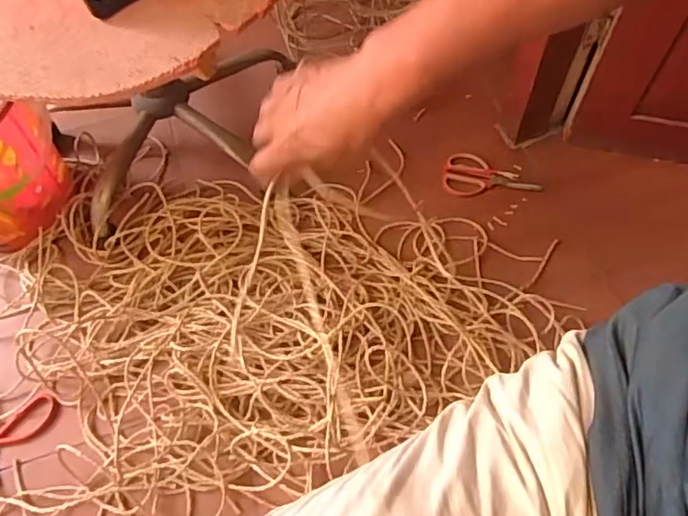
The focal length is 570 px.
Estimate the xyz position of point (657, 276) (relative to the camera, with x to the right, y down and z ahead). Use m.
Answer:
(0.496, 0.028, 0.891)

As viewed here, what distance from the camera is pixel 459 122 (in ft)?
3.377

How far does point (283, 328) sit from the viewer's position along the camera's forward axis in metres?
0.820

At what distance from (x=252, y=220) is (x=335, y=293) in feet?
0.609

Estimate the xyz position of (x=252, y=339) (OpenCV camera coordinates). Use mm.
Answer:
(-129, 114, 813)

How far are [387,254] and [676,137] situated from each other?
1.744 ft

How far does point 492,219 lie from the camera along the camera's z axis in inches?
37.22

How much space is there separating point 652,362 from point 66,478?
2.432 feet

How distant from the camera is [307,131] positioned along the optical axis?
0.458m

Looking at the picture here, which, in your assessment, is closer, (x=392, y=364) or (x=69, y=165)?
(x=392, y=364)

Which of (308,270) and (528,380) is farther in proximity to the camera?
(308,270)

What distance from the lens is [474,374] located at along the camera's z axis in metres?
0.817

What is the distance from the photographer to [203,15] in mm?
632

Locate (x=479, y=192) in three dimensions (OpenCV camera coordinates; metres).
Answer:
(0.233, -0.113, 0.970)

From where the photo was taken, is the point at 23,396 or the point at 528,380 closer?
the point at 528,380

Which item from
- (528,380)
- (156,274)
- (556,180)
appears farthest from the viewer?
(556,180)

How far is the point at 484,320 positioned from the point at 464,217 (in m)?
0.206

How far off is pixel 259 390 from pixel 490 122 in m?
0.627

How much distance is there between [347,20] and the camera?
3.791 ft

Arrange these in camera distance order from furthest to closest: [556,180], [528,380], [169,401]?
1. [556,180]
2. [169,401]
3. [528,380]

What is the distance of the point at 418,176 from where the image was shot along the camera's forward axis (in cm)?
98.5

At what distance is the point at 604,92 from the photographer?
905mm

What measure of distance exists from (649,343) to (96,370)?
0.722 meters
